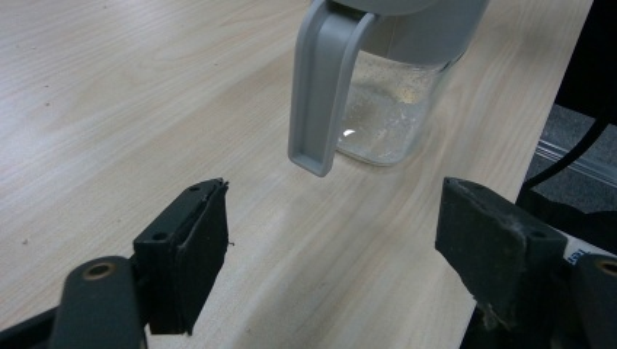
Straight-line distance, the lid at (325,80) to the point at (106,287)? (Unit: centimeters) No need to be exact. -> Approximately 10 cm
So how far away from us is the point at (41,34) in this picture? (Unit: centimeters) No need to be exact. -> Approximately 25 cm
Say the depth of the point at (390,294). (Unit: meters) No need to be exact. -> Approximately 0.14 m
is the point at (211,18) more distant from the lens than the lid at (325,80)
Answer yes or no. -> Yes
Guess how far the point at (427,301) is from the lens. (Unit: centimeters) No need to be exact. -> Approximately 14 cm
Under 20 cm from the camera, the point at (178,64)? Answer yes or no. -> No
